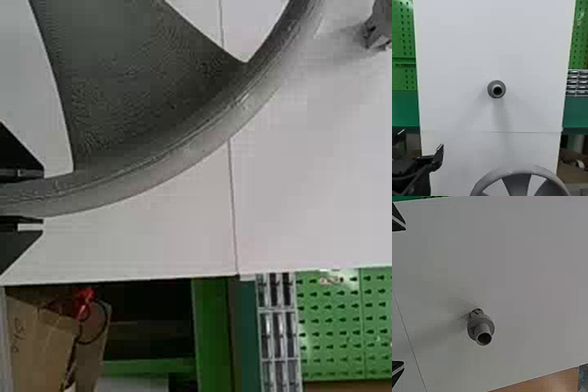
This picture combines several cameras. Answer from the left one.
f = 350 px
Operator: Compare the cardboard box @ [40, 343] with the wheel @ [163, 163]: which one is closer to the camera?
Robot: The wheel is nearer the lens.
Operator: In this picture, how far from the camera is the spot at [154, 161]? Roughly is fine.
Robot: Maybe 125 millimeters.
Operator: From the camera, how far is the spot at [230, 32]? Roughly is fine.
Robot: I'd say 458 millimeters.
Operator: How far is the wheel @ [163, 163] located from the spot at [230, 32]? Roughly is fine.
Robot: Approximately 390 millimeters.
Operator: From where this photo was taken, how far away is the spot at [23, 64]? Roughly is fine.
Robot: I'd estimate 463 millimeters.
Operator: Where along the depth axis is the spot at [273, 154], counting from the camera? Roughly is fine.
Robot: 453 millimeters or so.
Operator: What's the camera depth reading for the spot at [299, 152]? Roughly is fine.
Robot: 452 millimeters.
